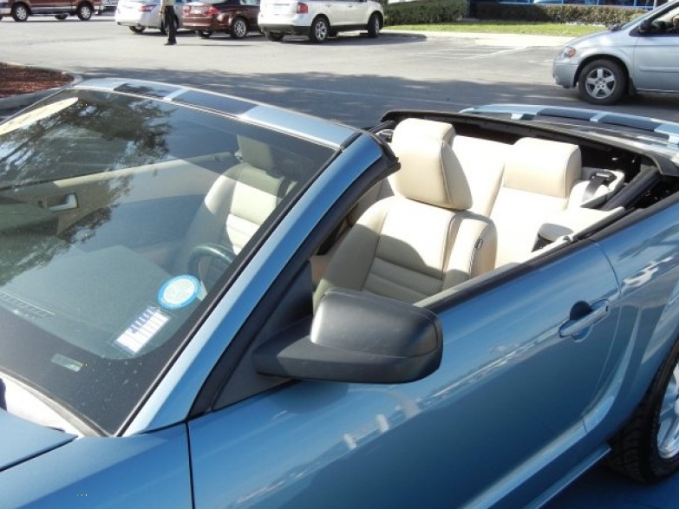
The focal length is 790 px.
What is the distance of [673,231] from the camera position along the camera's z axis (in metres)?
2.82

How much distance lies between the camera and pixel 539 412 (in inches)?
91.7

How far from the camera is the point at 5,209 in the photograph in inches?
89.9

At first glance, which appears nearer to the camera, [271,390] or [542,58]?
[271,390]

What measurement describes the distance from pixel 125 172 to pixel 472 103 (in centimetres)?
1041

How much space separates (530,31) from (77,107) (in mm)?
24430

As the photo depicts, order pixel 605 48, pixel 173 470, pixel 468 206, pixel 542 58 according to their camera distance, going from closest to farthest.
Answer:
pixel 173 470, pixel 468 206, pixel 605 48, pixel 542 58

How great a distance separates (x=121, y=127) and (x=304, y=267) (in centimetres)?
90

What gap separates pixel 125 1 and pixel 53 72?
1108 cm

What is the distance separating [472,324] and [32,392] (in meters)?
1.09

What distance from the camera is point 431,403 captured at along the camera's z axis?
194 cm

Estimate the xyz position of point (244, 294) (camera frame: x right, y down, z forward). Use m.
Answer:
(-0.20, 0.09, 1.70)

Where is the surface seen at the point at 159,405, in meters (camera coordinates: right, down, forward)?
(-0.35, 0.30, 1.56)

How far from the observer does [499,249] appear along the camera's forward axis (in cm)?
339

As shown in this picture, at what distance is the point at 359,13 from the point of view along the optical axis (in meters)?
23.4

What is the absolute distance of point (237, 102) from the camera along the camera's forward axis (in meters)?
2.37

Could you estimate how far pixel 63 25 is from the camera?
29300 mm

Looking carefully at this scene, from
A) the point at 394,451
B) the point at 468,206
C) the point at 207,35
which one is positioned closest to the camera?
the point at 394,451

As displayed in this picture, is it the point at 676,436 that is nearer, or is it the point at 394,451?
the point at 394,451

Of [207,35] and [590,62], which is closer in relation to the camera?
[590,62]

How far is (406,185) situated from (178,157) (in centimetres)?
97

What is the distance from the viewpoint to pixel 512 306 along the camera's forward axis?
2.21 metres

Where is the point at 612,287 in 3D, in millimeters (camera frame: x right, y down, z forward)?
(869, 105, 2512)
